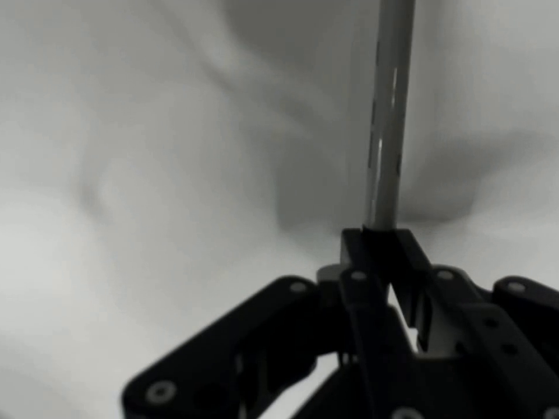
Between point <287, 99> and point <27, 151>, the one that comes first in depth is point <287, 99>.
Point <532, 295> sits 0.112 m from the camera.
From the lens, point <316, 135> is about 0.172 m away.
The front-to-back separation from point <181, 390> back to point <467, 82> is 0.070 m.
The camera's distance to point <393, 136> comes out to 0.152 m.
distance from point <532, 295> to point <181, 390> is roughly 0.092 m
